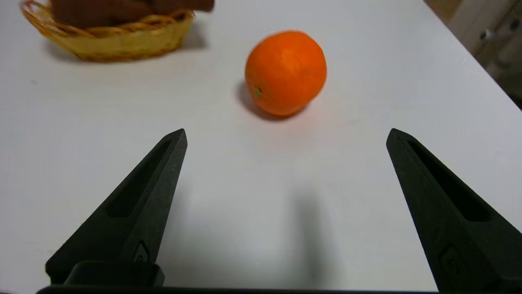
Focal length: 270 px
Q: The orange less wide than 3.8 cm?
A: no
Q: the basket or the orange nearer to camera
A: the orange
